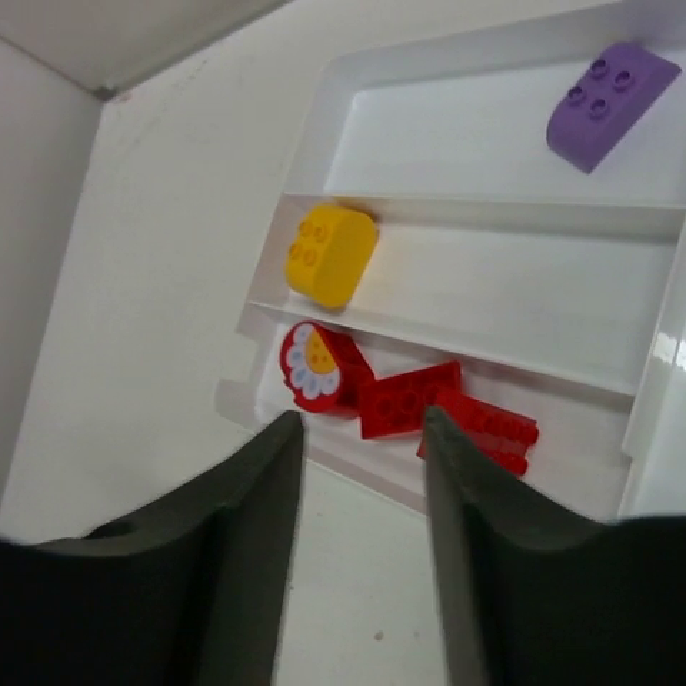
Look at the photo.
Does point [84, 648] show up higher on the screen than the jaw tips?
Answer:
No.
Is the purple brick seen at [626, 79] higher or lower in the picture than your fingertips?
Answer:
In the picture, the purple brick seen at [626, 79] appears higher than the fingertips.
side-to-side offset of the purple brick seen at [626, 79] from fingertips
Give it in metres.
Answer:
Approximately 0.123 metres right.
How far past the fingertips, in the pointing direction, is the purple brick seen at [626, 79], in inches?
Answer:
It's 7.4 inches.
